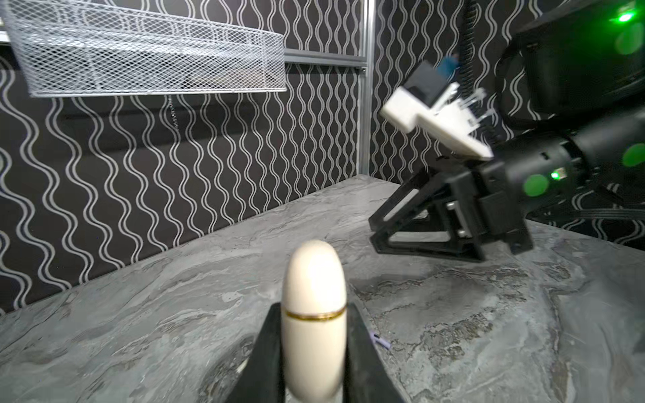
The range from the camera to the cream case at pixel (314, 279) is 7 centimetres.
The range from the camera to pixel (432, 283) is 39 centimetres.
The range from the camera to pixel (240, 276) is 43 centimetres.
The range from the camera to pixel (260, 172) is 67 centimetres.
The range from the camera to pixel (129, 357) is 30 centimetres.
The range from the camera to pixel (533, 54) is 16 centimetres.
